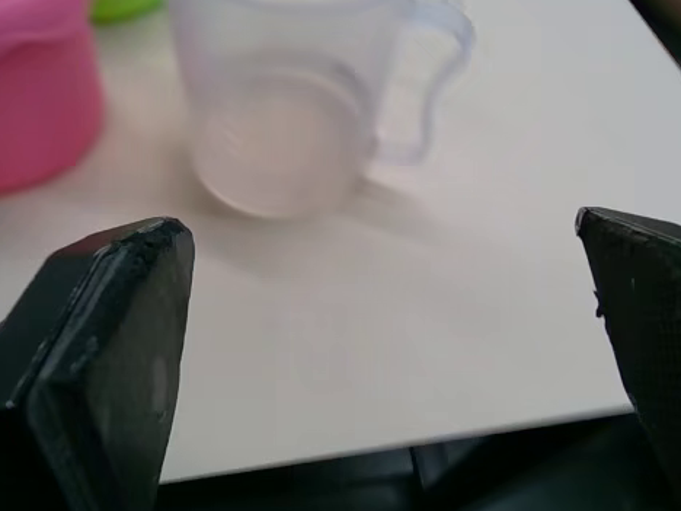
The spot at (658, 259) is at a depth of 7.3 centimetres.
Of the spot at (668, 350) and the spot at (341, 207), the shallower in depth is the spot at (668, 350).
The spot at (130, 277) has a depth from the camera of 6.9 centimetres.
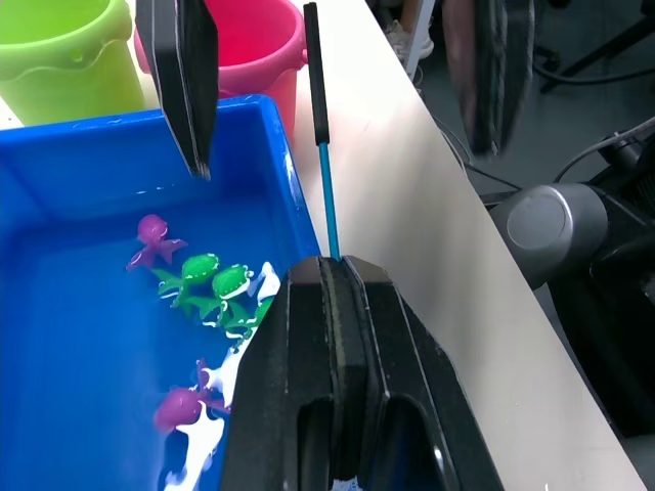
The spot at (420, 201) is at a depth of 31.8 centimetres.
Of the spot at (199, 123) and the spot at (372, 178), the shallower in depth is the spot at (199, 123).
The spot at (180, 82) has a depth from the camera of 9.7 centimetres.
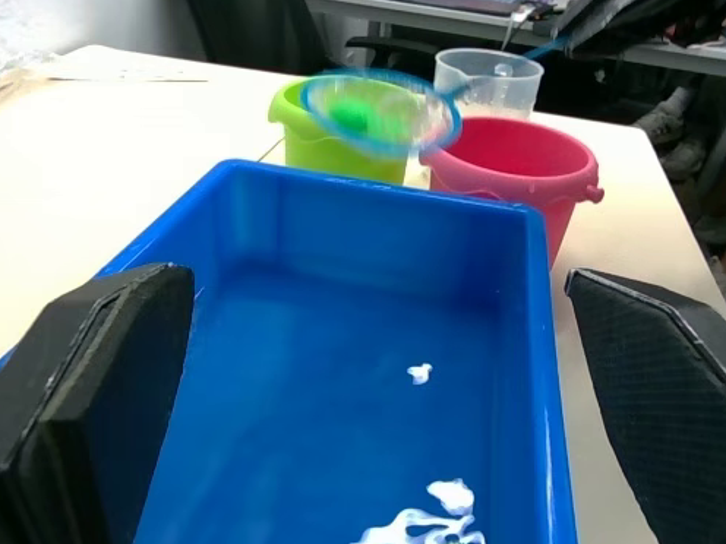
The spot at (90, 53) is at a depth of 82.7 centimetres.
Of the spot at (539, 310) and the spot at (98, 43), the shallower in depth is the spot at (539, 310).
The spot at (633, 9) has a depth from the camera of 27.9 centimetres.
